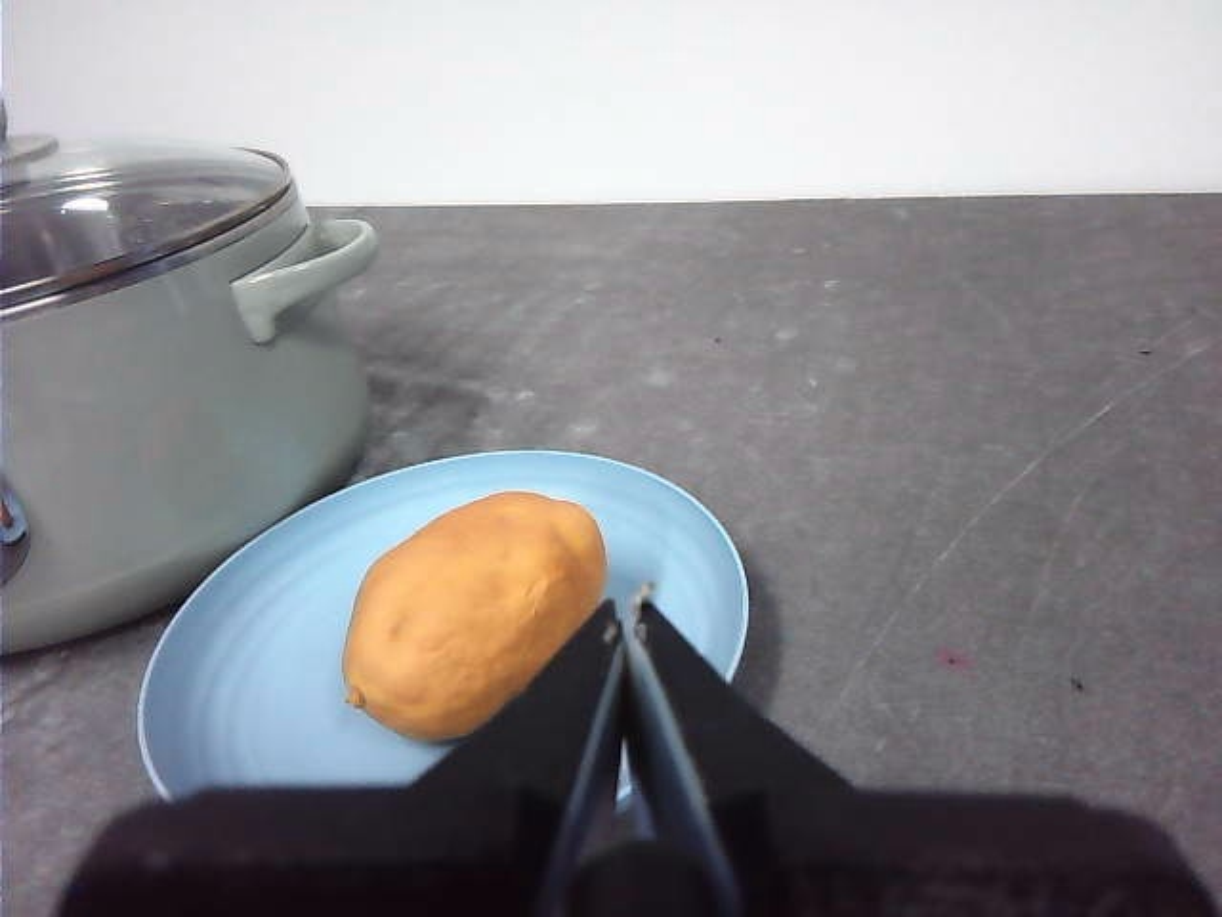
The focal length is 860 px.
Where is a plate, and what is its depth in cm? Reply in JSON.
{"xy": [243, 707], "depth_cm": 28.9}
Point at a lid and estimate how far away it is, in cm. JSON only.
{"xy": [90, 211], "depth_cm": 42.6}
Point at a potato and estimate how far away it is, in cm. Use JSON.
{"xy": [464, 610], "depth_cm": 25.3}
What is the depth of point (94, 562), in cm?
30.0
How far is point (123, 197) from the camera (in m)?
0.427
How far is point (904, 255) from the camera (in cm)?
59.8
